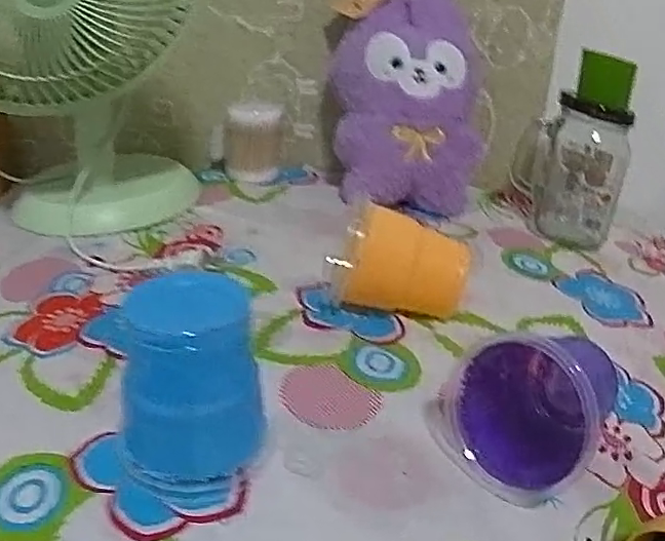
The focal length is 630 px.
Give me the depth of pixel [330, 241]. (in meters) Number only.
=> 0.509
Give me the depth of pixel [302, 176]. (in meters) Number only.
=> 0.654
Give me the depth of pixel [214, 290]. (in meters) Number only.
=> 0.260
Give me the depth of pixel [337, 326]. (in meters) Number only.
=> 0.393
Give me the depth of pixel [432, 413]. (in meters) Number only.
=> 0.325
Give me the depth of pixel [180, 307]. (in meters) Number only.
=> 0.247
how far is it pixel [302, 176] to pixel [180, 307]
(in meters) Number only.
=> 0.423
How far is pixel [214, 290] from pixel [432, 413] in meters? Number only.
=> 0.138
